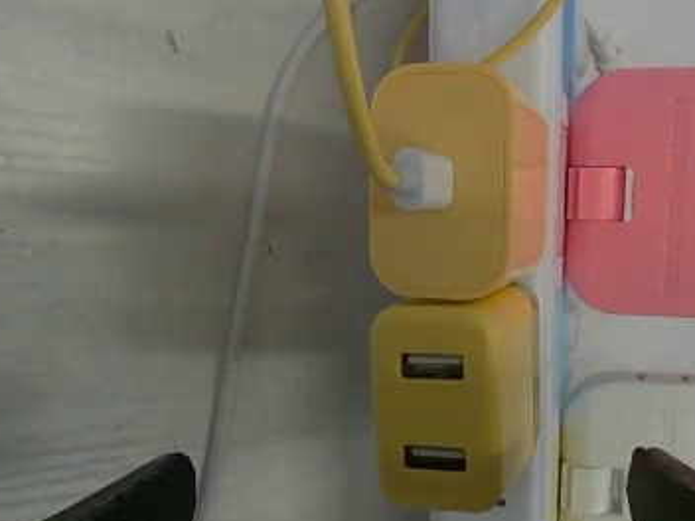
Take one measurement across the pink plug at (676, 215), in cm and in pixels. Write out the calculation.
Real span ≈ 6.6 cm
Endpoints: (672, 317), (683, 68)
Span in the image = √((683 − 672)² + (317 − 68)²) = 249 px
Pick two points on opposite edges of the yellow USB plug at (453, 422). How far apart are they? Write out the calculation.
Real span ≈ 4.2 cm
Endpoints: (453, 302), (453, 510)
Span in the image = 510 − 302 = 208 px
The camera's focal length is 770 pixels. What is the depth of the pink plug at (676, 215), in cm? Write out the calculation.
Depth = focal length × real span ÷ span in the image = 770 × 6.6 ÷ 249 = 20.4 cm
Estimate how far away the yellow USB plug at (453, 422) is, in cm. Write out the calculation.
Depth = focal length × real span ÷ span in the image = 770 × 4.2 ÷ 208 = 15.5 cm
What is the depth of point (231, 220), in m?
0.194
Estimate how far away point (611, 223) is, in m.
0.208
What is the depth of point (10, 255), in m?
0.159
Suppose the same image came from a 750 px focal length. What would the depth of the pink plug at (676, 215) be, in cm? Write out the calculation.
Depth = focal length × real span ÷ span in the image = 750 × 6.6 ÷ 249 = 19.9 cm
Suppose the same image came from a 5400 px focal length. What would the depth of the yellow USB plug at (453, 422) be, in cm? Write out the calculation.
Depth = focal length × real span ÷ span in the image = 5400 × 4.2 ÷ 208 = 109.0 cm
